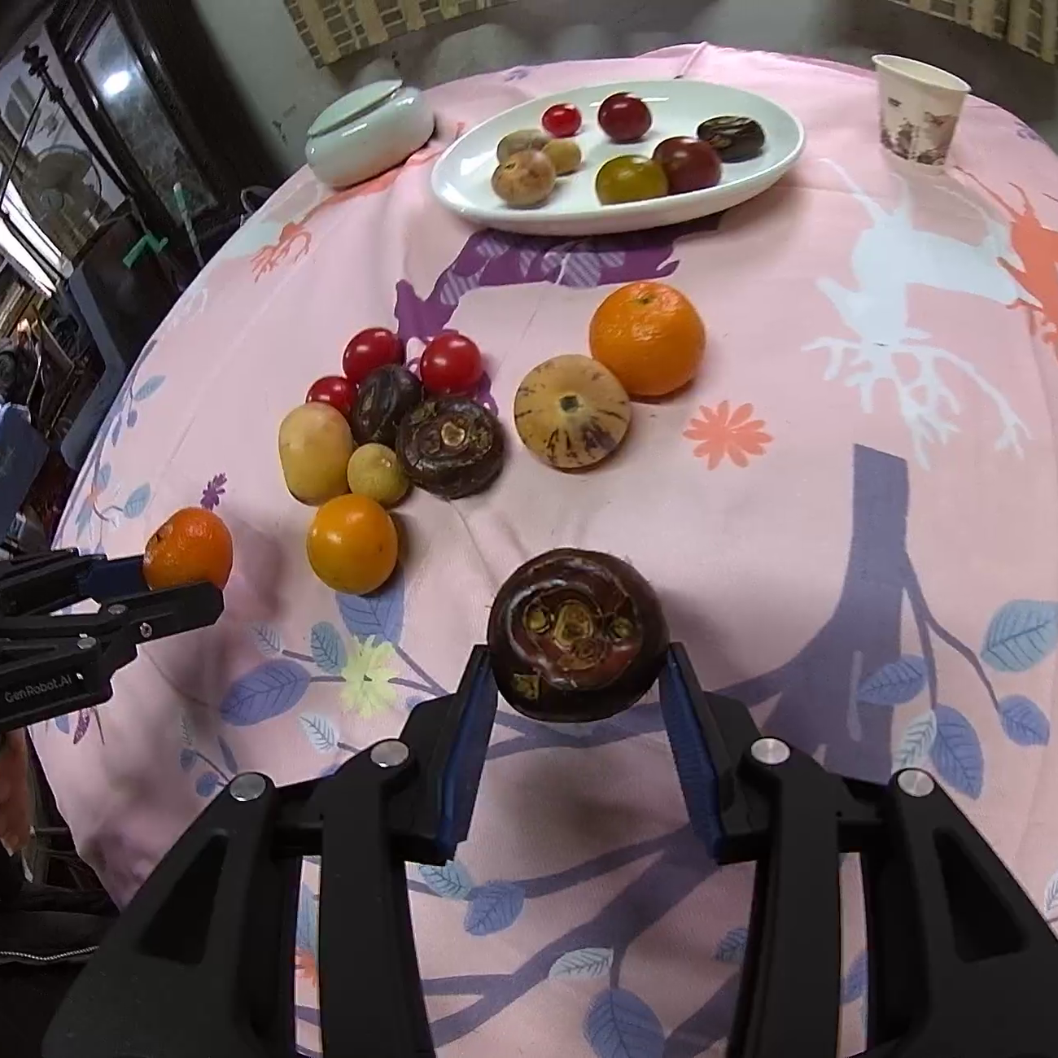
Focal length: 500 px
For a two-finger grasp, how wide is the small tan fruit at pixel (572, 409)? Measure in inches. 1.6 in, roughly.
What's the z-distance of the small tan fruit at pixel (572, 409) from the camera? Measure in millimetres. Roughly 171 mm from the viewpoint.
